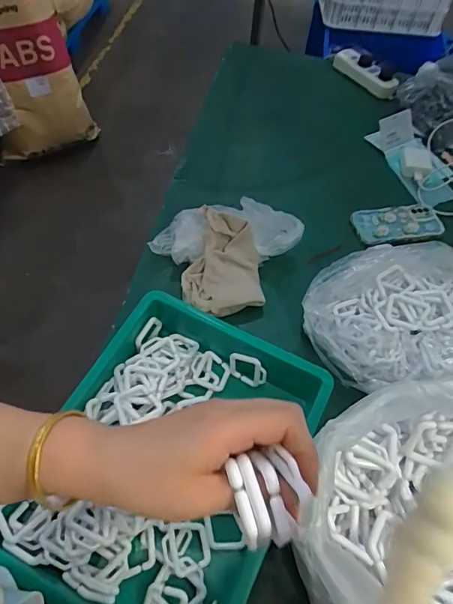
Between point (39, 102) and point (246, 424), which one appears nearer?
point (246, 424)

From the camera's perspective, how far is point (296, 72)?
1113mm

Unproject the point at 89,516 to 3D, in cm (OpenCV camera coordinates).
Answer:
(-14.5, 22.8, 47.6)

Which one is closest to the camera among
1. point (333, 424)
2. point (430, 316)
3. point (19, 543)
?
point (333, 424)

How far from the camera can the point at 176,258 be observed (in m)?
0.706

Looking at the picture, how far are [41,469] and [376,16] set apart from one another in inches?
96.65

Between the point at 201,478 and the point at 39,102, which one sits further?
the point at 39,102

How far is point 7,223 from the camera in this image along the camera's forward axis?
1.590 meters

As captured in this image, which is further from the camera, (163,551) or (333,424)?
(163,551)

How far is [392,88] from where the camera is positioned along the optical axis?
3.432 feet

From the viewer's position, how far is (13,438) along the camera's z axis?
276mm

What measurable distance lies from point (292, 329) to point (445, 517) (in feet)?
1.619

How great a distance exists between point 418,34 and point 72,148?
172.1cm

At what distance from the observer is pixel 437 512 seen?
0.185m

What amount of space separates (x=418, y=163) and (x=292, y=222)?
1.195 ft

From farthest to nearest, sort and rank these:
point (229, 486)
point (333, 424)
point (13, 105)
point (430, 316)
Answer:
point (13, 105) > point (430, 316) > point (333, 424) > point (229, 486)

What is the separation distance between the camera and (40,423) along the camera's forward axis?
28.6 cm

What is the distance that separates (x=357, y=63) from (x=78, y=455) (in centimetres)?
113.4

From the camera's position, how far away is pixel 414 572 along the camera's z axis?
18.7 centimetres

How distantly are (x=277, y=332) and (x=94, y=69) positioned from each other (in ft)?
7.378

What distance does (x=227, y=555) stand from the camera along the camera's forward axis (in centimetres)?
50.1

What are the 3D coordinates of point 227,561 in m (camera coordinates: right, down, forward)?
(0.001, 0.288, 0.498)

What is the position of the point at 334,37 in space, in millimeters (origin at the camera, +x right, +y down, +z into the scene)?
(535, -1318, 2234)
